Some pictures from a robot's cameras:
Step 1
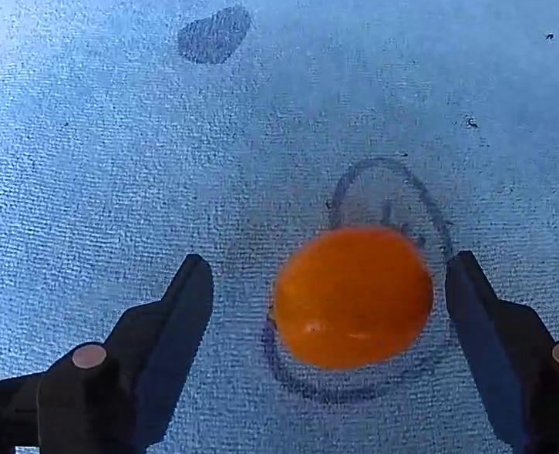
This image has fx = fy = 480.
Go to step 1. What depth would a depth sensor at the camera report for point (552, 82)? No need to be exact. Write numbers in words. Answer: One hundred seventy-five millimetres.
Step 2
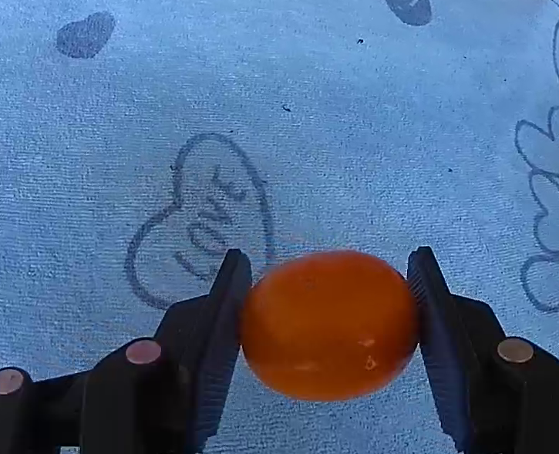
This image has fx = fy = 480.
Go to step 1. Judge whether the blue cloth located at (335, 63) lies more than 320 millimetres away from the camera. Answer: No.
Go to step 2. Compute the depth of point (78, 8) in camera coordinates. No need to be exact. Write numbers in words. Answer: Two hundred twenty-five millimetres.
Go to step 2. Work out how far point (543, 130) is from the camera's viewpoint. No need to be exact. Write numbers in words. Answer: Two hundred sixty-four millimetres.
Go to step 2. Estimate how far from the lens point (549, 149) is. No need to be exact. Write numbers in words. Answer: Two hundred fifty-six millimetres.
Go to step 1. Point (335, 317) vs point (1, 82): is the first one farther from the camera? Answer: No.
